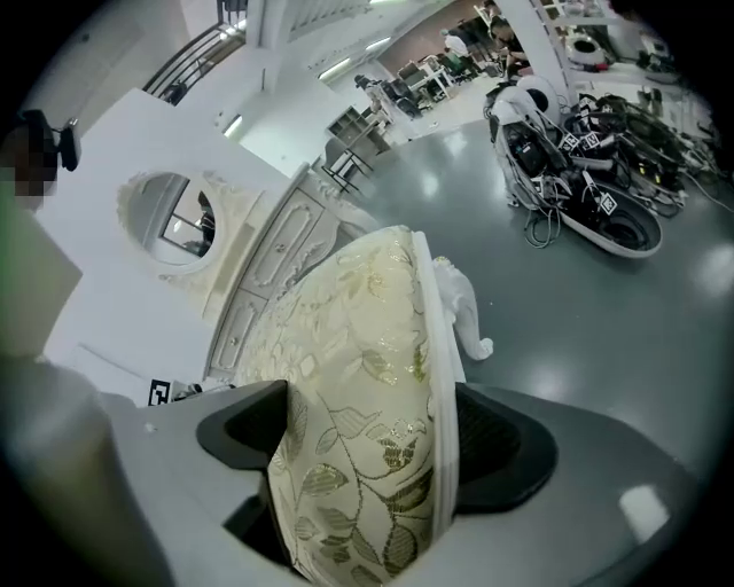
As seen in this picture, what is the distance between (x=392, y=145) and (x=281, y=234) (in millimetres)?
4043

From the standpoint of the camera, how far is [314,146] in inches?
101.15

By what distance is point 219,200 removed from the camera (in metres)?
0.629

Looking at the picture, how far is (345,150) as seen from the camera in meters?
2.028

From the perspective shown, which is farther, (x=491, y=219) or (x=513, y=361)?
(x=491, y=219)

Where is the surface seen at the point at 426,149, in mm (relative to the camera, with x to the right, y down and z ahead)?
(649, -1645, 1506)

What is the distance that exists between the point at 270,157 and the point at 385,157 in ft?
6.794

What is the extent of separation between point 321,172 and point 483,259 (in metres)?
3.122

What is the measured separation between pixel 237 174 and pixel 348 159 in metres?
2.133

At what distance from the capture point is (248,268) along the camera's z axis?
20.75 inches

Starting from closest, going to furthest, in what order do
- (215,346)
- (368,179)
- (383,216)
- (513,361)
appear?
(513,361) < (215,346) < (383,216) < (368,179)

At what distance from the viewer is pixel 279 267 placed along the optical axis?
575 millimetres

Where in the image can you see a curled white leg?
(465, 310)

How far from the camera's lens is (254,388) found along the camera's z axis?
0.072m

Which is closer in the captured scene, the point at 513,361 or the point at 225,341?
the point at 513,361

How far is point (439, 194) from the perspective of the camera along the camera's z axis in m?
1.064

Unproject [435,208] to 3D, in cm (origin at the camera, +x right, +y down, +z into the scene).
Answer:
(45.7, -61.3, 104.2)

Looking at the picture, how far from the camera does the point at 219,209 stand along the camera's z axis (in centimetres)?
64.6
